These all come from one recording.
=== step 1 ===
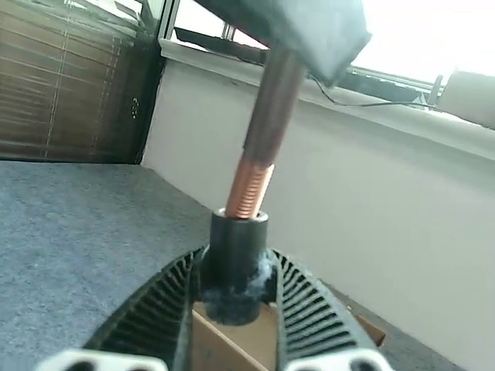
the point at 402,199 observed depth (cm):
45.2
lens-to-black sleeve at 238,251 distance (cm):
10.4
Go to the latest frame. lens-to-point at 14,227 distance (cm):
40.4
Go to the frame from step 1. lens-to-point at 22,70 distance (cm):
56.4
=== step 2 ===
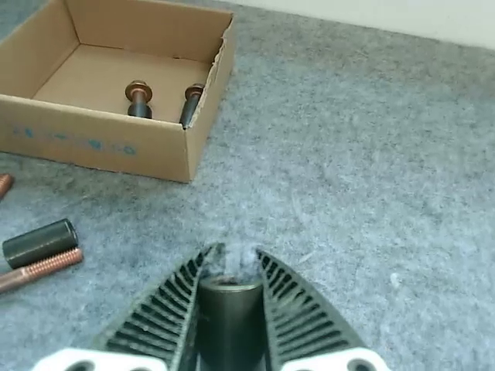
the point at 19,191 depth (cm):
22.8
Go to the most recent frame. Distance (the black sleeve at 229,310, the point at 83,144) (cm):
17.5
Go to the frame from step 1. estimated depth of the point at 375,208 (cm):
47.3
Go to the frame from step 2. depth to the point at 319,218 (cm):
22.9
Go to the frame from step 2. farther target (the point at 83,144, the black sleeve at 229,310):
point at 83,144
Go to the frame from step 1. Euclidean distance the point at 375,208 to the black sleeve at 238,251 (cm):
40.5
